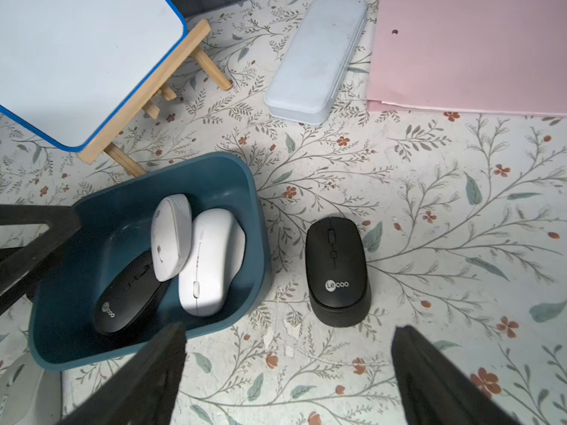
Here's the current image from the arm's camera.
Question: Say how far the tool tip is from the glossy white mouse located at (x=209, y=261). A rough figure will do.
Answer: 19 cm

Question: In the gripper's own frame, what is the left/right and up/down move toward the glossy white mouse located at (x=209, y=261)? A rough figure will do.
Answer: left 9 cm, down 9 cm

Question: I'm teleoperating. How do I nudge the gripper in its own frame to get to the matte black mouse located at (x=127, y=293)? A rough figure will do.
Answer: left 18 cm, down 13 cm, forward 14 cm

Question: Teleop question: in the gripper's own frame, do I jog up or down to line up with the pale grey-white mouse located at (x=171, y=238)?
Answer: down

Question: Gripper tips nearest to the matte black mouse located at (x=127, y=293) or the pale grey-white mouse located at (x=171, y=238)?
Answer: the pale grey-white mouse

